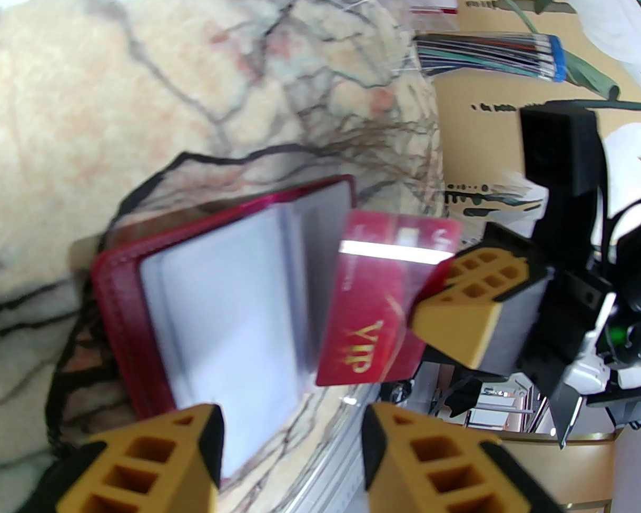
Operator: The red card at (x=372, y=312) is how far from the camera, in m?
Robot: 0.15 m.
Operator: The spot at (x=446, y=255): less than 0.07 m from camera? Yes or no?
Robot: No.
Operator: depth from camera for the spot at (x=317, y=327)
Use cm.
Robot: 17 cm.
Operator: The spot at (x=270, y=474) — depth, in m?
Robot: 0.16 m.
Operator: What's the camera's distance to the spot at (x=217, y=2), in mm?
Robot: 98 mm.
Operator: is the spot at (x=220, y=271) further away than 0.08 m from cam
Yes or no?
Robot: Yes.
